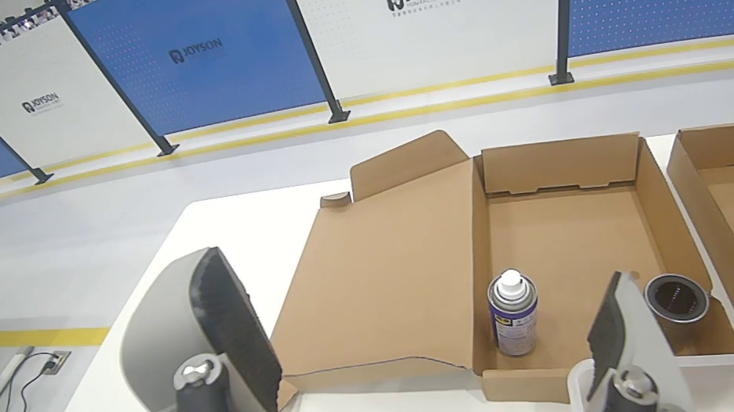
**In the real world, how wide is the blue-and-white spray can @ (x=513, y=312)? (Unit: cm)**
4.0 cm

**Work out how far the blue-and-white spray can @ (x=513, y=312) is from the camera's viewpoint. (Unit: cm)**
32.5 cm

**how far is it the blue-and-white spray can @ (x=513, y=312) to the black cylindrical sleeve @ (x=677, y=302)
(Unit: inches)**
5.9 in

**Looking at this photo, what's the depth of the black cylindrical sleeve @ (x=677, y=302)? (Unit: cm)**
33.1 cm

